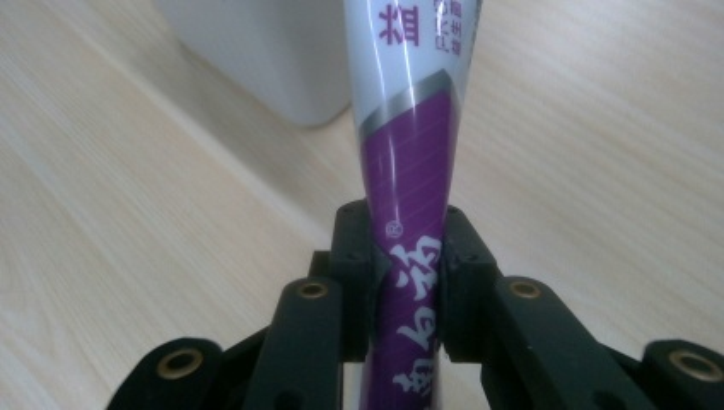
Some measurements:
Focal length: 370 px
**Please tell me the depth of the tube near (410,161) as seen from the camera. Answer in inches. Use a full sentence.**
From where the picture was taken, the tube near (410,161) is about 3.1 in away.

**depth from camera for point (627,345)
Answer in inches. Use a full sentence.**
The depth of point (627,345) is 6.9 in.

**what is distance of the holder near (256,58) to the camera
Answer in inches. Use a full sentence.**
Looking through the camera, the holder near (256,58) is about 6.9 in away.

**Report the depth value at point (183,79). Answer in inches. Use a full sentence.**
Point (183,79) sits 9.7 in from the camera.

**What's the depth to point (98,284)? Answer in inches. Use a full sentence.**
From the lens, point (98,284) is about 7.9 in away.

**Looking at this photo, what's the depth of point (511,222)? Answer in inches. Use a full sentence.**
Measured from the camera, point (511,222) is 7.9 in away.

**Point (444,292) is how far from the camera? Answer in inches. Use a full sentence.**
Point (444,292) appears at a camera distance of 3.0 in.

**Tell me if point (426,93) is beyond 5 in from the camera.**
no

